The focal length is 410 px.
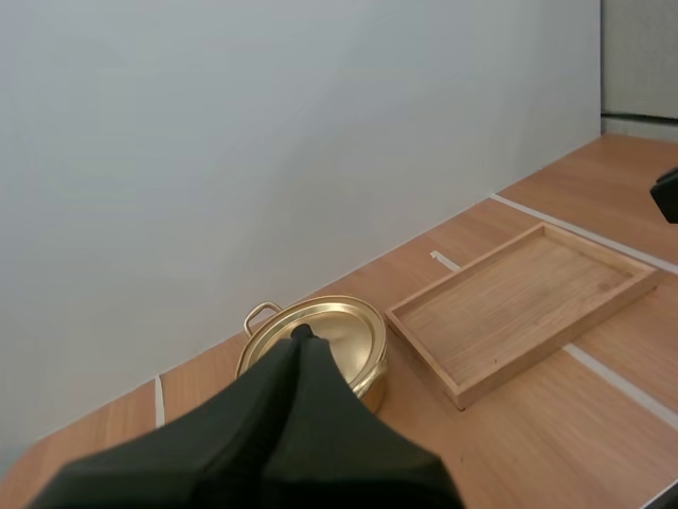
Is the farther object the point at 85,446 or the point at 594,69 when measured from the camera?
the point at 594,69

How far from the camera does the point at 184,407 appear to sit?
20.99 inches

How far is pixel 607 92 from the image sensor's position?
0.72 m

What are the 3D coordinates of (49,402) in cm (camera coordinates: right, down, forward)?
(-40.6, 20.4, 55.7)

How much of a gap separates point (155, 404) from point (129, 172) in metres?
0.31

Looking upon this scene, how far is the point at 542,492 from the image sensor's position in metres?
0.32

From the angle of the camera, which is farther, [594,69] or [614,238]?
[594,69]

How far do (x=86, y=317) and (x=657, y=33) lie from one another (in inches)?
36.02

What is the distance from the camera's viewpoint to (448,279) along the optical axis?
536 mm

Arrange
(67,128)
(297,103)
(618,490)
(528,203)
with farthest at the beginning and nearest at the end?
(528,203), (297,103), (67,128), (618,490)

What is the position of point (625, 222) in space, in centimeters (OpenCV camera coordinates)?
(37.4, -4.2, 54.8)

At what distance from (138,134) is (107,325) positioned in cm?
25.8

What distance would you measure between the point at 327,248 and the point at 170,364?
0.29 m

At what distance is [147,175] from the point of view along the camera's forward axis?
491mm

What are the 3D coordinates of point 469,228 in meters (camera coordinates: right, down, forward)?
(0.195, -0.039, 0.654)

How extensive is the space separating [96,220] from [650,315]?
2.051 ft

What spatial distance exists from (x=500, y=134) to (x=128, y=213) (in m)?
0.56

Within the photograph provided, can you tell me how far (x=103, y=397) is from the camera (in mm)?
585

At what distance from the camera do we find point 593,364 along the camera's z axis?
1.305ft

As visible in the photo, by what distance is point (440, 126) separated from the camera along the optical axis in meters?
0.62

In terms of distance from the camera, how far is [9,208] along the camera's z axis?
44.9 centimetres

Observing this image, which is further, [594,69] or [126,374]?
[594,69]

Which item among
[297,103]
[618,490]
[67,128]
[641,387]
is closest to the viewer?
[618,490]
